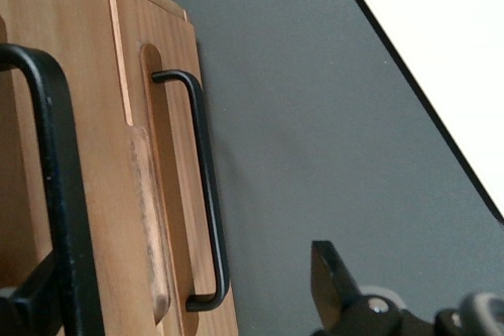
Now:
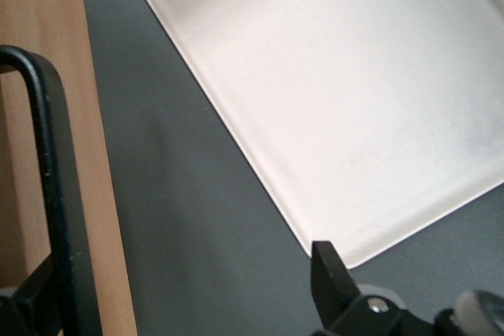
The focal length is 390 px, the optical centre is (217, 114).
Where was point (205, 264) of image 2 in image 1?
[378, 231]
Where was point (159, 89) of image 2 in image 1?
[331, 39]
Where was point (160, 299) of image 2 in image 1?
hidden
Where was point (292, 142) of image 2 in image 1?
[493, 101]
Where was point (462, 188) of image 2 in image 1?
out of view
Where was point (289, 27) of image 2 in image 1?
out of view
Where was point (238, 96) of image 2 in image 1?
[427, 48]
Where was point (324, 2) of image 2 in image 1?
out of view
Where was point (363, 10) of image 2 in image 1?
out of view
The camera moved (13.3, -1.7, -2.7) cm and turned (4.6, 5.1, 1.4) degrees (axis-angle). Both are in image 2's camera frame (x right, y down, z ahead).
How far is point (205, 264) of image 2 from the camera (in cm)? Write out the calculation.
Same point in image 1: (378, 231)
Lens distortion: small
Without the rotation = (378, 231) rotated by (-4.6, -5.1, -1.4) degrees = (346, 258)
Parallax in x = 346 − 205 = 141 px
Pixels from centre = 346 − 217 = 129 px
Depth = (focal length × move right − pixels from centre × move ahead) ÷ parallax = (390 × 13.3 − 129 × (-2.7)) ÷ 141 = (5187 − (-348.3)) ÷ 141 = 5535.3 ÷ 141 = 39.3 cm
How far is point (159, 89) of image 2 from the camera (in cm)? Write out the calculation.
Same point in image 1: (331, 39)
Lens distortion: small
Without the rotation = (331, 39) rotated by (-4.6, -5.1, -1.4) degrees = (292, 70)
Parallax in x = 292 − 159 = 133 px
Pixels from centre = 292 − 217 = 75 px
Depth = (focal length × move right − pixels from centre × move ahead) ÷ parallax = (390 × 13.3 − 75 × (-2.7)) ÷ 133 = (5187 − (-202.5)) ÷ 133 = 5389.5 ÷ 133 = 40.5 cm
